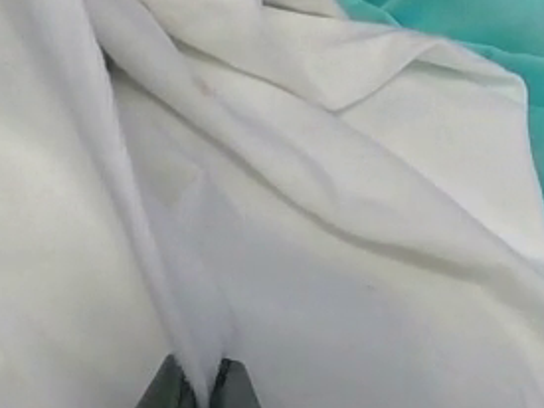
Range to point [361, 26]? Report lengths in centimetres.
24.1 cm.
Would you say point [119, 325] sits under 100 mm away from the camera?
No.
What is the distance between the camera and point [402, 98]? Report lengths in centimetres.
23.6 cm.
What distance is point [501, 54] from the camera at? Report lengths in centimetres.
24.5 cm.
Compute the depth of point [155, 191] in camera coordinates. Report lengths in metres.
0.191 m.
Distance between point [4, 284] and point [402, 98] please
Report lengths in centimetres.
13.0 cm.
